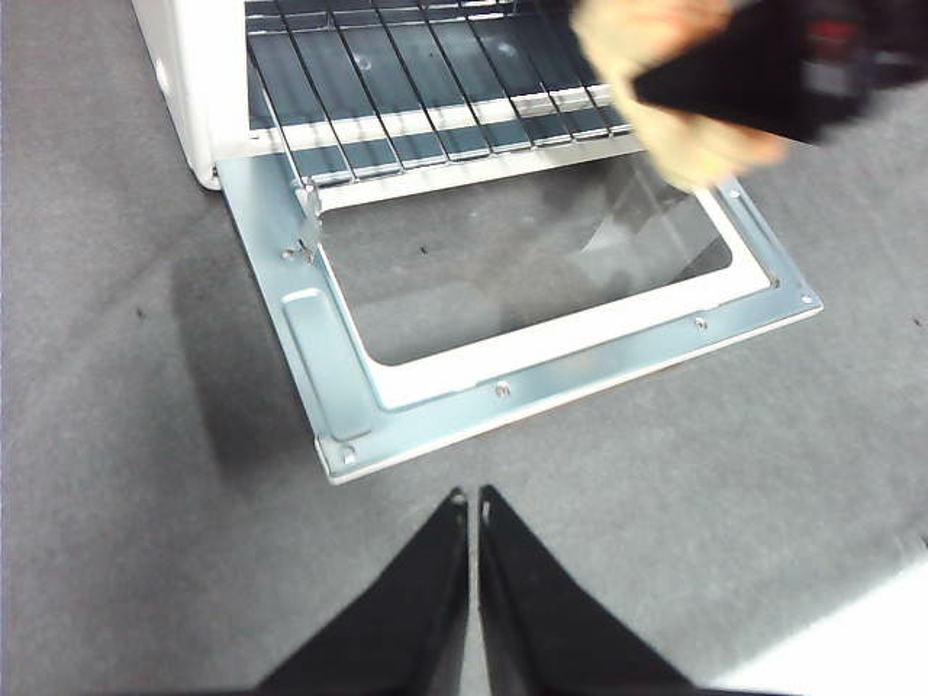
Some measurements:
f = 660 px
How far forward must the end effector still travel before its fingertips draw level with the bread @ column 688, row 142 (centimeters)? about 16.8 centimetres
For the hand to aim right at the bread @ column 688, row 142, up or down according to its camera? up
do i go right to grab the bread @ column 688, row 142? yes
